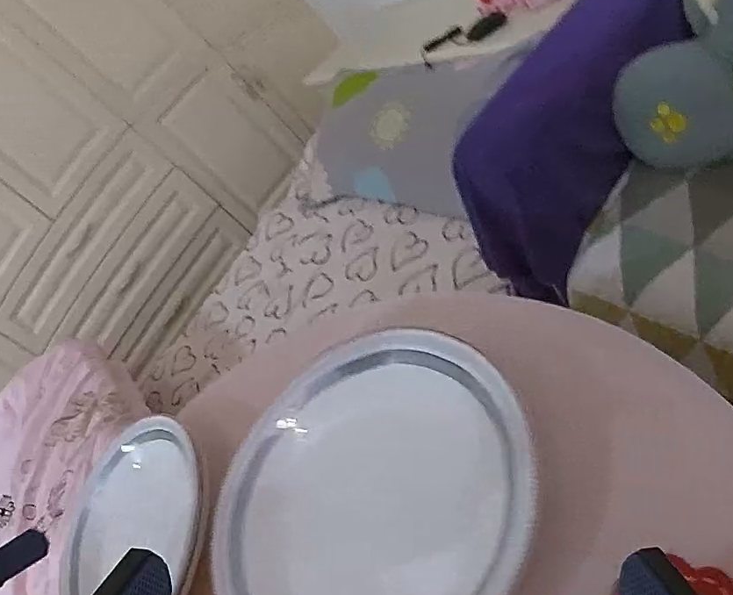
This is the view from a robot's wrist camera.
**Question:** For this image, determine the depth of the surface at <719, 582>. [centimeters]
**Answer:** 15.4 centimeters

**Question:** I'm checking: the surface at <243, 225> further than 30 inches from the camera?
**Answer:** Yes

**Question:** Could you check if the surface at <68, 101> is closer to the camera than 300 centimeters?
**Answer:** Yes

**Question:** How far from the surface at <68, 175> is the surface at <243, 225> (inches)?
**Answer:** 25.5 inches

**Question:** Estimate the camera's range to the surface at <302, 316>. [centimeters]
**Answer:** 114.6 centimeters

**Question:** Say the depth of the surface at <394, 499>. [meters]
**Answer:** 0.270 meters

